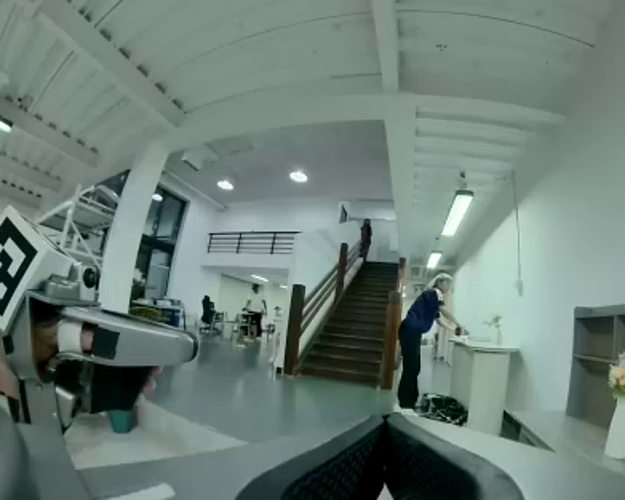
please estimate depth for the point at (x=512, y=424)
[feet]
3.9
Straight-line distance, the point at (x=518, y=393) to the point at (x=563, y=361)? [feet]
2.2
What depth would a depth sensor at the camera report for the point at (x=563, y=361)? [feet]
2.7
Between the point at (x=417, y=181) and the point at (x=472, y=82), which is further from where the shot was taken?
point at (x=417, y=181)
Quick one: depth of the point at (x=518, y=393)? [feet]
4.0
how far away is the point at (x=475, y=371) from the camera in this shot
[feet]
4.3
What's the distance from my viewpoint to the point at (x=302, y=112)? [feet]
5.9
